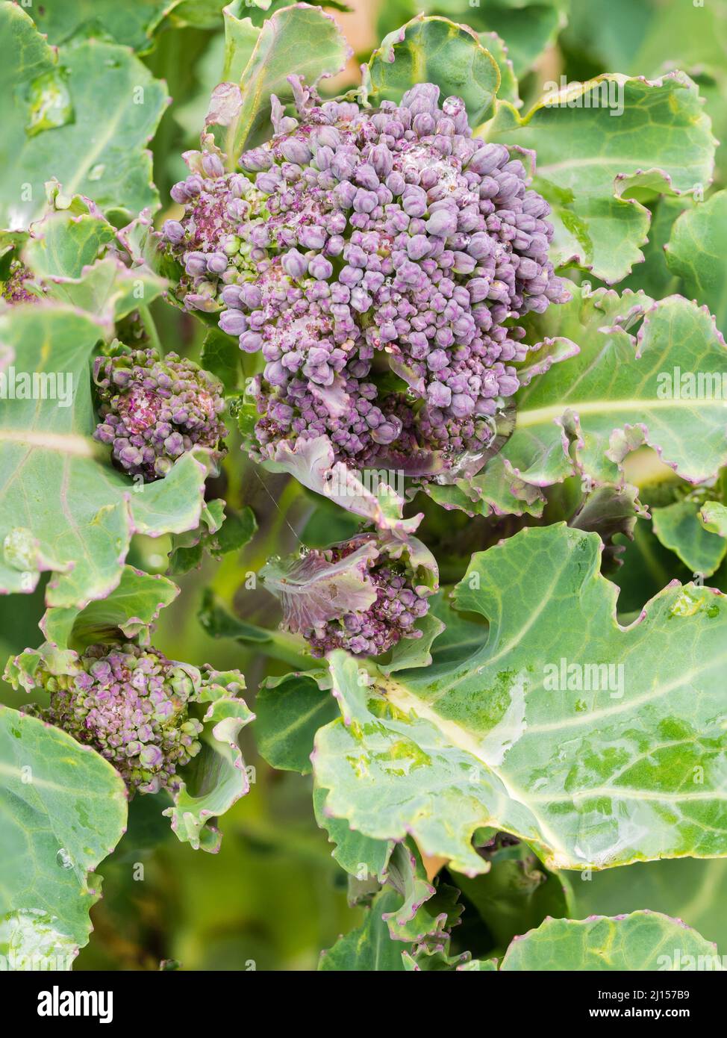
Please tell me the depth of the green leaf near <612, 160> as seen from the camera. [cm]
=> 34.3
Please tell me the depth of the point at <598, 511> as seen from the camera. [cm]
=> 33.2
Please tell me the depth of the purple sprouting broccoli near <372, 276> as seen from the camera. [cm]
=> 29.2
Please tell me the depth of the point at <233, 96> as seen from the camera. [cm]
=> 31.4
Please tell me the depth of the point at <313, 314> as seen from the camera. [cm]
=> 29.4
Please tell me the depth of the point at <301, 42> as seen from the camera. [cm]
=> 31.8
